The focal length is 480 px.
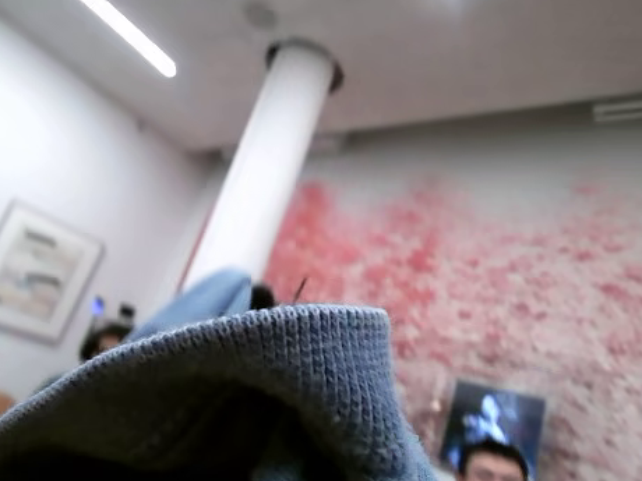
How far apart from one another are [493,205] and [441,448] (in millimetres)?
1340

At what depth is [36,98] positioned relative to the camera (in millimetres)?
3410

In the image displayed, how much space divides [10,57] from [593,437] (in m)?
4.08

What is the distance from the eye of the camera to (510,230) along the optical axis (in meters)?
2.68

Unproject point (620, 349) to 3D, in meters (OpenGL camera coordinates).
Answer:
(1.310, -0.479, -2.182)

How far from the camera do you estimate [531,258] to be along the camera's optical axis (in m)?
2.56

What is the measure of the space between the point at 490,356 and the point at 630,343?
0.59m

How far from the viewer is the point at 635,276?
7.431 feet

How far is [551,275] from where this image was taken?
2.47 meters

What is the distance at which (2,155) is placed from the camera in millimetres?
3230

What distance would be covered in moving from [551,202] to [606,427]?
112.2cm

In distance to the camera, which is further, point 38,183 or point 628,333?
point 38,183

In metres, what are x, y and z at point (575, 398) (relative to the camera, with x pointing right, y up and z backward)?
(1.128, -0.702, -2.195)

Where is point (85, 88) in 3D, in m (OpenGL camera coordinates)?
(-1.810, 1.169, -3.670)

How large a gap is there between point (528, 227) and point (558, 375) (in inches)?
30.67

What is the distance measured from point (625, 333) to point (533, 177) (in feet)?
3.10

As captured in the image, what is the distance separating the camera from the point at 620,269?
231.3cm

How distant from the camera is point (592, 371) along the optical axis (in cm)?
220.3

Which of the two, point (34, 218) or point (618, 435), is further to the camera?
point (34, 218)

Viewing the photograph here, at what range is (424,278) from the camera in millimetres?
2840
